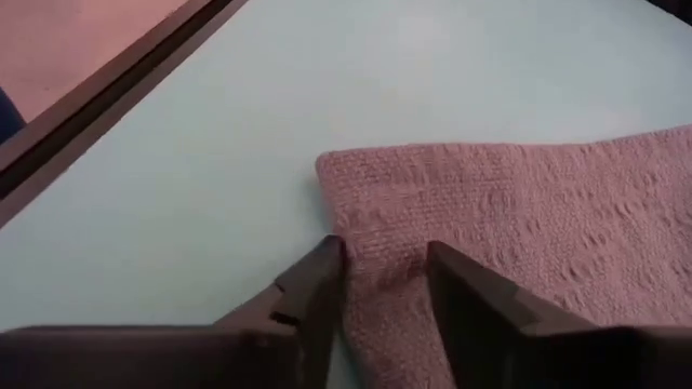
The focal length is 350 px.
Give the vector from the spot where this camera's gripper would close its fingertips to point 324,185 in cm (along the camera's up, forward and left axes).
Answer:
(2.2, 0.4, 1.8)

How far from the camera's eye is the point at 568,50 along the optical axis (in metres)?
0.184

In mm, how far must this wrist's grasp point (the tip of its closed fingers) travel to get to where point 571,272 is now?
70

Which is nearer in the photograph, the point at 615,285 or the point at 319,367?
the point at 319,367

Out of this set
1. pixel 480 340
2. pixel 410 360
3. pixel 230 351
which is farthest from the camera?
pixel 410 360

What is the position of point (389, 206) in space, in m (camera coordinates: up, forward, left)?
(-0.004, 0.114, -0.013)

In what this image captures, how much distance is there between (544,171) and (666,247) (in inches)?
2.21

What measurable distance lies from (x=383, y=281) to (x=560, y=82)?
141 millimetres

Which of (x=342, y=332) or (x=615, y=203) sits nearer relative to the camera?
(x=342, y=332)

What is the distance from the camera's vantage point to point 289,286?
0.072 meters

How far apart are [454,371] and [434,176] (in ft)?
0.205

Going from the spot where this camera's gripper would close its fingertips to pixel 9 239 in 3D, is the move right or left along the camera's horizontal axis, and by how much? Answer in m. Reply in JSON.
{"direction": "left", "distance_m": 0.097}

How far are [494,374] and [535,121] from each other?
125 mm

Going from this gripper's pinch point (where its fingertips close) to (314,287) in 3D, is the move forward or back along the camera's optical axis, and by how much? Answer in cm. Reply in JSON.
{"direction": "back", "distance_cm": 3.6}

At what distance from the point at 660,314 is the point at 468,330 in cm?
9.7

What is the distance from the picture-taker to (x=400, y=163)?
12.2 centimetres

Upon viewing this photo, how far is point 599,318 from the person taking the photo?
11.7 centimetres

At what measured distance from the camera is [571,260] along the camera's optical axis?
0.125 metres

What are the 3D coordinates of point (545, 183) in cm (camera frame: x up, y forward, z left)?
(0.5, 13.6, -7.7)

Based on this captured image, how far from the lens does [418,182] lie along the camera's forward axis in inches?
4.75

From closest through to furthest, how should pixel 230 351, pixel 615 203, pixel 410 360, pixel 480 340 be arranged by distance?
pixel 230 351 → pixel 480 340 → pixel 410 360 → pixel 615 203

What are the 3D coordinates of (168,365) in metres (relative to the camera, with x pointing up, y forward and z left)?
(-0.017, 0.034, 0.018)

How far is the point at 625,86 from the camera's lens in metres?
0.184

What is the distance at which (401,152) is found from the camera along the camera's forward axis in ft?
0.403

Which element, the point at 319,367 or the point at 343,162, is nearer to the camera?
the point at 319,367

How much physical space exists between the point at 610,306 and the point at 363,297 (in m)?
0.089

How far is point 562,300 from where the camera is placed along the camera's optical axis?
0.382 ft
